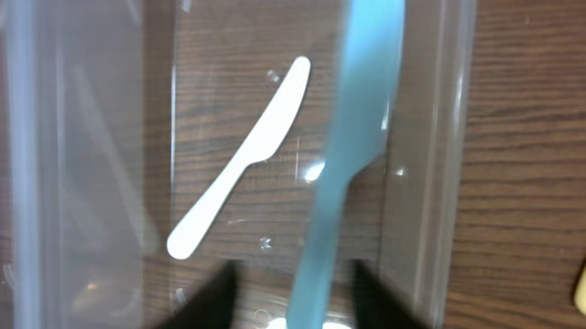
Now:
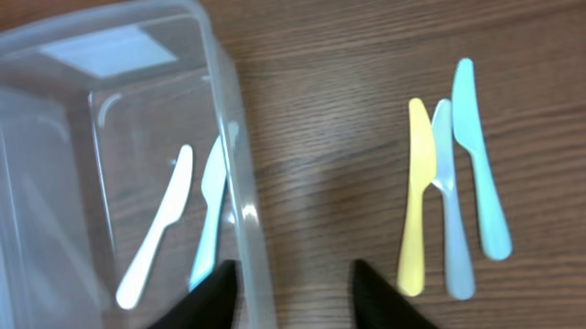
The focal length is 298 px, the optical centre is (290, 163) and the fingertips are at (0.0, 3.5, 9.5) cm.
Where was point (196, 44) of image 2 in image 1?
out of view
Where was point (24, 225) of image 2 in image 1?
[68, 124]
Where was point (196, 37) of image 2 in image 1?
out of view
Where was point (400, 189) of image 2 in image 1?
out of view
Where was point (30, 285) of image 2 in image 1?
[64, 201]
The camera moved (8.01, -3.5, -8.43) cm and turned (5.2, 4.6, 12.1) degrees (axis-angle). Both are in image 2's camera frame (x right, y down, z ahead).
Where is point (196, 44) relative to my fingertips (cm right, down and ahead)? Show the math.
Same point in image 1: out of view, so can't triangulate
Depth by eye ≈ 24.3 cm
Right of the camera = (x − centre x) × depth / focal length = (196 − 290) × 24.3 / 298 = -7.7 cm
Down from the camera = (y − centre y) × depth / focal length = (44 − 163) × 24.3 / 298 = -9.7 cm
Offset = (right, down, depth) − fingertips = (-7.7, -9.7, 24.3) − (0.0, 3.5, 9.5) = (-7.7, -13.2, 14.8) cm
If I closed now, would that point be between the fingertips? no
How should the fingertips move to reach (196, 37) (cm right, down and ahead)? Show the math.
Same point in image 1: out of view, so can't triangulate
Depth by eye ≈ 22.3 cm
Right of the camera ≈ -7.1 cm
Down from the camera ≈ -9.6 cm
Offset = (right, down, depth) − fingertips = (-7.1, -9.6, 22.3) − (0.0, 3.5, 9.5) = (-7.1, -13.1, 12.8) cm
If I closed now, would that point be between the fingertips? no
